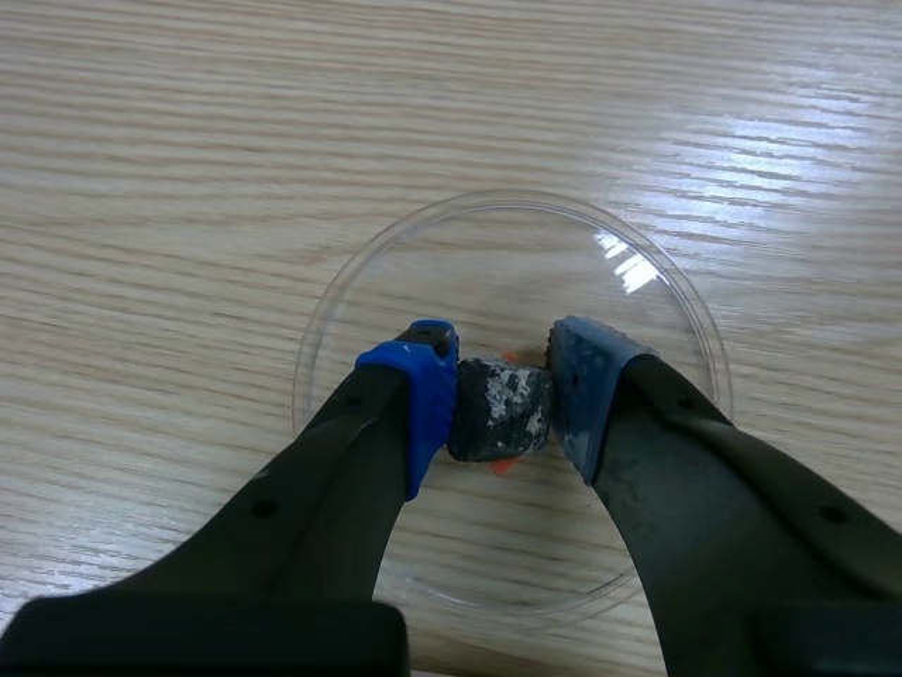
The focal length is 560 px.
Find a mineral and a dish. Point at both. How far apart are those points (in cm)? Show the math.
Mineral: at (496, 411), depth: about 12.9 cm
Dish: at (341, 303), depth: about 13.1 cm
Gap in the image plane: about 4.4 cm
Depth gap = 13.1 - 12.9 = 0.2 cm
Total distance = sqrt(gap in the image plane^2 + depth gap^2) = sqrt(4.4^2 + 0.2^2) = 4.4 cm
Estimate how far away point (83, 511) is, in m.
0.133
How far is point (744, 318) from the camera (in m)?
0.124
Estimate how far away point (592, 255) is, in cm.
12.7
